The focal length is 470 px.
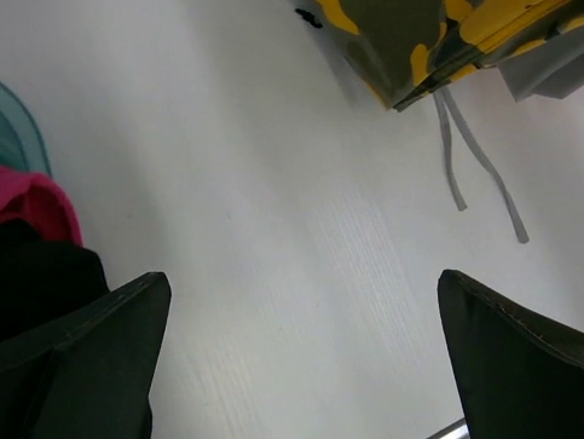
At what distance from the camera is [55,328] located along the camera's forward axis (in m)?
0.097

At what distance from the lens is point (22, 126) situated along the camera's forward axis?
12.73 inches

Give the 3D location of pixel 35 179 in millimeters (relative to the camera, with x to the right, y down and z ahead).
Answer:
(-155, -24, 285)

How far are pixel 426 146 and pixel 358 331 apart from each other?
0.663ft

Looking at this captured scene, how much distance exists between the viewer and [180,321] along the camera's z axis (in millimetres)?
413

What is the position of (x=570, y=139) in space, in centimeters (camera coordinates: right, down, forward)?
(32.3, -9.3, 54.1)

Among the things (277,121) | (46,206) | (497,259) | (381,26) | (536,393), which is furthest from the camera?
(497,259)

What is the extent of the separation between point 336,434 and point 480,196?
11.21 inches

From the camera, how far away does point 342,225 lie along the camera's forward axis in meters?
0.459

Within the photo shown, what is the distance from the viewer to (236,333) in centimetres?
42.5

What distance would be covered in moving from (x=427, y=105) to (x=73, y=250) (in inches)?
14.68

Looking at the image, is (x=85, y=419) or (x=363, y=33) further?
(x=363, y=33)

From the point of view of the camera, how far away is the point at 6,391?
2.75 inches

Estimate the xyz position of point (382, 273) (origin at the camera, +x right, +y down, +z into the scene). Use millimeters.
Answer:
(90, 54, 467)

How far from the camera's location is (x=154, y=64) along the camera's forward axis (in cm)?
42.5

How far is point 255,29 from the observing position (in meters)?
0.452

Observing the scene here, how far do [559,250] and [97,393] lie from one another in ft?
1.790

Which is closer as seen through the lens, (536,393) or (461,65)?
(536,393)

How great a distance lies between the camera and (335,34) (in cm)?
41.8

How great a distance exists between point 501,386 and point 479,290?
0.99 inches

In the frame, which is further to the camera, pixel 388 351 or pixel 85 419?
pixel 388 351

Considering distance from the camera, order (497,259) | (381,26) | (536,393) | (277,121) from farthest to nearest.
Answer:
(497,259) > (277,121) > (381,26) > (536,393)

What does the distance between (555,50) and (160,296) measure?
1.086ft
